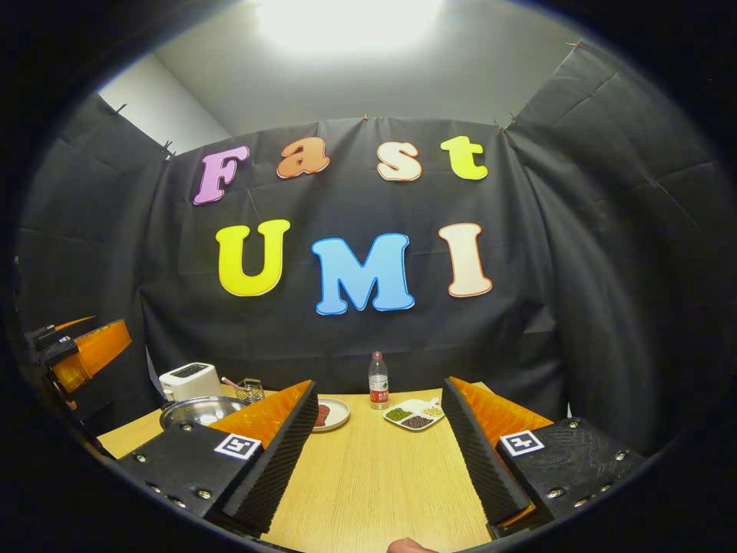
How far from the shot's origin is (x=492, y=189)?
0.855 metres

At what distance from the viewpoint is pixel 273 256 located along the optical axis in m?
0.887

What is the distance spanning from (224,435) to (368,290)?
31.80 inches

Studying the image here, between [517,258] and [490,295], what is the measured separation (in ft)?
0.629

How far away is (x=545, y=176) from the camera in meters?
0.675

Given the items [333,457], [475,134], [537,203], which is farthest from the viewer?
[475,134]

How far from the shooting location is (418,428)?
52.5 centimetres

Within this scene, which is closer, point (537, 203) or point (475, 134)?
point (537, 203)

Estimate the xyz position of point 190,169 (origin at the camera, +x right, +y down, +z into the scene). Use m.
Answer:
(-0.996, -0.680, 0.968)

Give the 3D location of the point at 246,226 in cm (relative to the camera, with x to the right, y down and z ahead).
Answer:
(-50.3, -23.6, 90.5)

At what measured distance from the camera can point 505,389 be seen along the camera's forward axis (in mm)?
749

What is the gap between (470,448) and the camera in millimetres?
76

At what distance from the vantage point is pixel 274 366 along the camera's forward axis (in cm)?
85.4

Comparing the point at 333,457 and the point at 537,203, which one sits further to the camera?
the point at 537,203

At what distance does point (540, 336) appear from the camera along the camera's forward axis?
70.5 cm

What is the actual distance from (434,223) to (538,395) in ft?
2.848

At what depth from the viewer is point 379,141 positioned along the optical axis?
93.2cm

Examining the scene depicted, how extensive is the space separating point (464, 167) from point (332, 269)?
0.727m

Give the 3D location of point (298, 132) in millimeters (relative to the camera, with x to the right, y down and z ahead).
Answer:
(-343, -786, 960)

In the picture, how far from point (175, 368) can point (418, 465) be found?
45.68 inches

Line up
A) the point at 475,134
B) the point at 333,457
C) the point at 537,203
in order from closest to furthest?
the point at 333,457 → the point at 537,203 → the point at 475,134

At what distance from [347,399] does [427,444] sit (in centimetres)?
38.4
